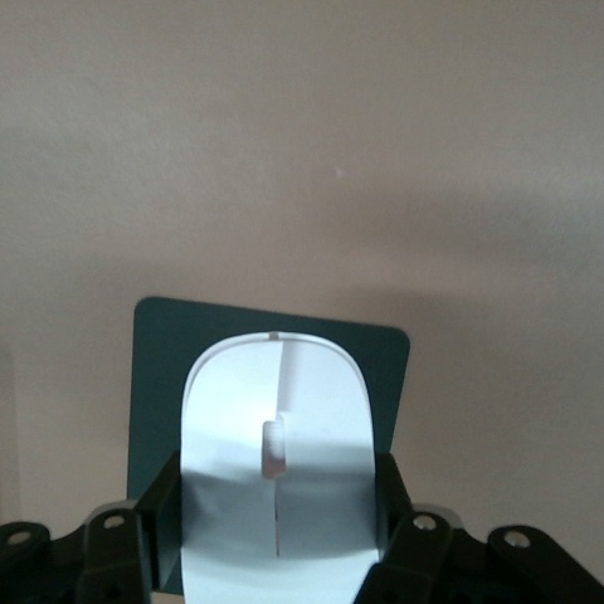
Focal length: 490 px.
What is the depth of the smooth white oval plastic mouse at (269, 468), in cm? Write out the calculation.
True span ~ 5.3 cm
Endpoints: (181, 468), (373, 468)
Apparent span = 373 - 181 = 192 px
Distance = focal length * true span / apparent span = 490 * 5.3 / 192 = 13.5 cm
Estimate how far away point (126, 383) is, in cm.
29.6
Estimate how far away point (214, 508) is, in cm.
13.3
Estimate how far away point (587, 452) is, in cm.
30.5
